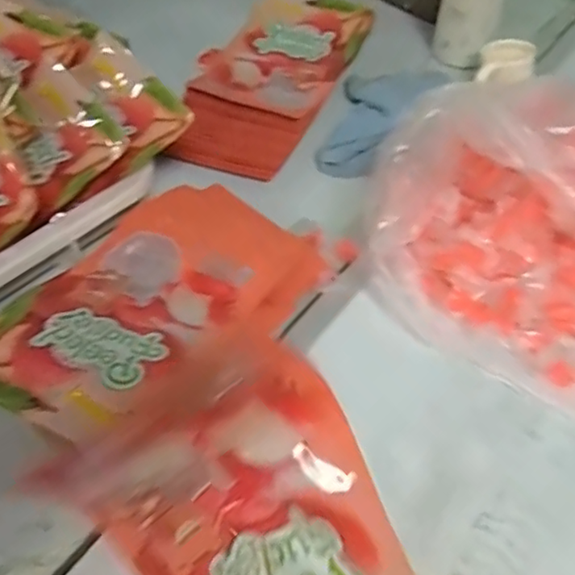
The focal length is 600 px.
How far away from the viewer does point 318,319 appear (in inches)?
21.21

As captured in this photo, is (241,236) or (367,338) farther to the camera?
(241,236)

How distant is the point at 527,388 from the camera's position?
0.483m

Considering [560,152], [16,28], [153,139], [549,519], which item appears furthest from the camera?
[16,28]

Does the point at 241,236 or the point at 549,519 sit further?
the point at 241,236

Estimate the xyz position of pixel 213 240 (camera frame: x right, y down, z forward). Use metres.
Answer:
(-0.069, -0.044, 0.560)

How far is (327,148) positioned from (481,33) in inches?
11.03

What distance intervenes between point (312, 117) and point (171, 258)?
274 mm

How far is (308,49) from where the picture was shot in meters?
0.771

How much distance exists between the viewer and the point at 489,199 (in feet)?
1.852

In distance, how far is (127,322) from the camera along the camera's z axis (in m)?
0.491

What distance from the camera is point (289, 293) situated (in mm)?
545

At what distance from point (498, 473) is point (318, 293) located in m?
0.212

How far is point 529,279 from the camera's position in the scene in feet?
1.754

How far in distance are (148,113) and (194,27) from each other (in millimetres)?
708

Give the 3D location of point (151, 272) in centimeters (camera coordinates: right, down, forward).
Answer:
(-12.2, -1.4, 54.1)

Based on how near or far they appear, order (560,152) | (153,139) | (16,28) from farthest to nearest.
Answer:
1. (16,28)
2. (153,139)
3. (560,152)

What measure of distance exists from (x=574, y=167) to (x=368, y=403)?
258mm

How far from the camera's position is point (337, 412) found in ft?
0.976

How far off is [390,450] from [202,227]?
264 mm

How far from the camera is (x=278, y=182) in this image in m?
0.655

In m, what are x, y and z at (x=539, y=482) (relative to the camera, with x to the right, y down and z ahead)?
(0.186, 0.143, 0.449)
